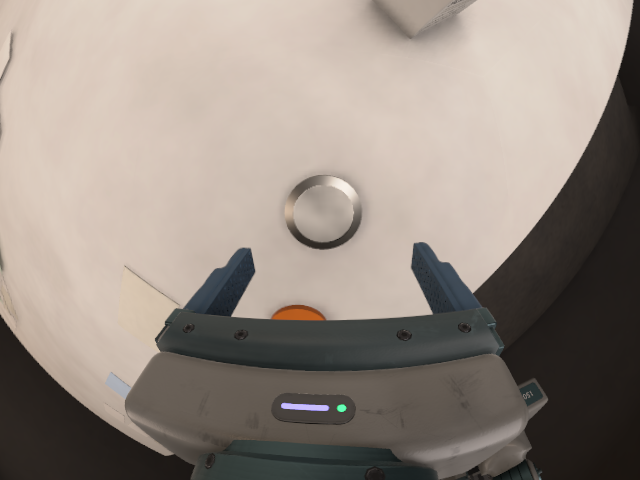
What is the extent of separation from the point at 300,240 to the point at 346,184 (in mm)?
85

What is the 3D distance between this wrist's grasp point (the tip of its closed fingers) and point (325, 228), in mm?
123

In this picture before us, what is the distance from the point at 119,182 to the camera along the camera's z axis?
256 mm

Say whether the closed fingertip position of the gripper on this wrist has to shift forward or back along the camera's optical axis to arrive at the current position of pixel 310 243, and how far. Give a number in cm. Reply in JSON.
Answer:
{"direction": "forward", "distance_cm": 12.6}

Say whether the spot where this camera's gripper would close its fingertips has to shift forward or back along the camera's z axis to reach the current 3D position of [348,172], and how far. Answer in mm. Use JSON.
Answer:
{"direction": "forward", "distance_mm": 100}

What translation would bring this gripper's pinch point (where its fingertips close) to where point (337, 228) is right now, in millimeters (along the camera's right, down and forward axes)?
(13, -26, 121)

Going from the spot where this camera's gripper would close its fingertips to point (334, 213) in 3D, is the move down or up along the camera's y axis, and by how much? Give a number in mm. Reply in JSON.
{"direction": "up", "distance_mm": 43}

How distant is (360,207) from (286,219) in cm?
8.7

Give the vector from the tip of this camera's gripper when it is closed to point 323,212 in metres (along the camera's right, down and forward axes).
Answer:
(-0.004, -0.044, 0.113)

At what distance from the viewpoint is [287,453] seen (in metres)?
0.032

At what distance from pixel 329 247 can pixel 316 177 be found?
0.282 feet

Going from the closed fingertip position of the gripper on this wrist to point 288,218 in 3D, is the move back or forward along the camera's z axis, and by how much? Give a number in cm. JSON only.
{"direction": "forward", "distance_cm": 11.4}

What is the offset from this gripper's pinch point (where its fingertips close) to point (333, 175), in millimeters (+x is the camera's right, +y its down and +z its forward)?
(7, -85, 102)

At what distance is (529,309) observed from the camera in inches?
53.74

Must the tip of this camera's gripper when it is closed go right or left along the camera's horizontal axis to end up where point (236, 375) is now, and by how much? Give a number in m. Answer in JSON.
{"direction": "left", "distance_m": 0.030}

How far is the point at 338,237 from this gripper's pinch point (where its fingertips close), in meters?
0.127

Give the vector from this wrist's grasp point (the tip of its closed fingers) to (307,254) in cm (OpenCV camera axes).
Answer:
(-2.4, 0.6, 14.0)

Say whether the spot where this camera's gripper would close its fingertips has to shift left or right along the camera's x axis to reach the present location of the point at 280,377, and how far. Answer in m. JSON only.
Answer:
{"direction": "left", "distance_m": 0.018}

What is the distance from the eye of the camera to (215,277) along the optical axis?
12.7 cm

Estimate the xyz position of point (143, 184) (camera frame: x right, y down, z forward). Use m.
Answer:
(-0.238, -0.075, 0.260)
